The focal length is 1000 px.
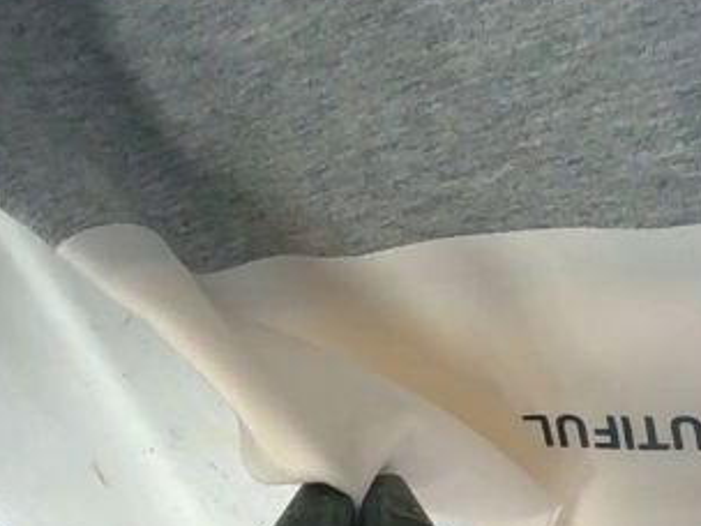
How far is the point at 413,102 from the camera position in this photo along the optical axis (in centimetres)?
15.7

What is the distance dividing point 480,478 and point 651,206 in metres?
0.060

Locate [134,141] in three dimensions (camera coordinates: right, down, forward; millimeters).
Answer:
(-38, -21, 184)

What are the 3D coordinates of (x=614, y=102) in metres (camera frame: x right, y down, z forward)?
(0.037, -0.022, 0.142)

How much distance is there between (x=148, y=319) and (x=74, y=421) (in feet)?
0.189

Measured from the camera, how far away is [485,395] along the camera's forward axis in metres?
0.177

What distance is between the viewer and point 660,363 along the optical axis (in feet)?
0.520

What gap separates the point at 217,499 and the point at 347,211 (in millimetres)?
89

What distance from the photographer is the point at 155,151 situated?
0.600ft

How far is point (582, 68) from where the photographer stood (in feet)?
0.466

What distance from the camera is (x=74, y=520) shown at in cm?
25.8

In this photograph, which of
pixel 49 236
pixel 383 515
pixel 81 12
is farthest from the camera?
pixel 49 236

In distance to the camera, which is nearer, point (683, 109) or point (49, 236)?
point (683, 109)

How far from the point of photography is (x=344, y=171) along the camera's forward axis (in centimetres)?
16.8

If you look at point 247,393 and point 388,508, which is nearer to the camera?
point 388,508

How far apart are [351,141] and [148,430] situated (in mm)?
95

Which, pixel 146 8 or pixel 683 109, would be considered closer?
pixel 683 109

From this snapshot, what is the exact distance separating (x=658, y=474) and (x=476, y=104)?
7.0 centimetres

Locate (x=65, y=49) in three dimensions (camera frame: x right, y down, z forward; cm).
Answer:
(-4.9, -3.6, 17.9)

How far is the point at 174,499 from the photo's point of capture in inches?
9.21

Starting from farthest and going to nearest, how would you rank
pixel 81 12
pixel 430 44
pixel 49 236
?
1. pixel 49 236
2. pixel 81 12
3. pixel 430 44

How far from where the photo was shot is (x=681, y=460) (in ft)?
0.541

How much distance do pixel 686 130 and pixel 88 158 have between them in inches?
4.21
